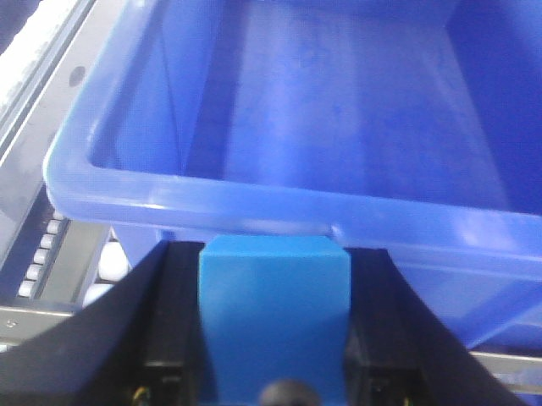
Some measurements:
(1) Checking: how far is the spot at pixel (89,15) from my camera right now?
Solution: 49.4 centimetres
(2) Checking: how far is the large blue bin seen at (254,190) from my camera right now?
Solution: 17.9 centimetres
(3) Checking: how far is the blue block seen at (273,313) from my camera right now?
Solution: 9.3 centimetres
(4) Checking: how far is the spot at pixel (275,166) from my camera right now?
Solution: 39.9 centimetres
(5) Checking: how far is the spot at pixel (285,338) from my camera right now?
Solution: 9.3 centimetres
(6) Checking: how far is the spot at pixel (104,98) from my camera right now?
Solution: 20.4 centimetres
